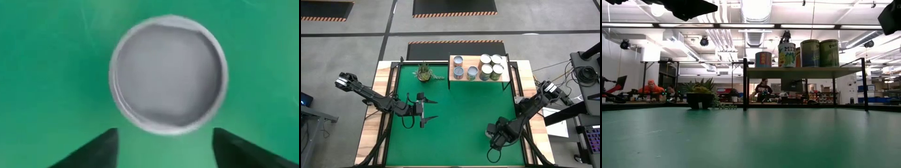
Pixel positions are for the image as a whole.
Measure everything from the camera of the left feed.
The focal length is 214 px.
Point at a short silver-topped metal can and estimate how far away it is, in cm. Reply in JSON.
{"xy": [167, 72], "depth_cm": 12.3}
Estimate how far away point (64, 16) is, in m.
0.139
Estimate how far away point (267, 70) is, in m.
0.148
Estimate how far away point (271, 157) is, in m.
0.074
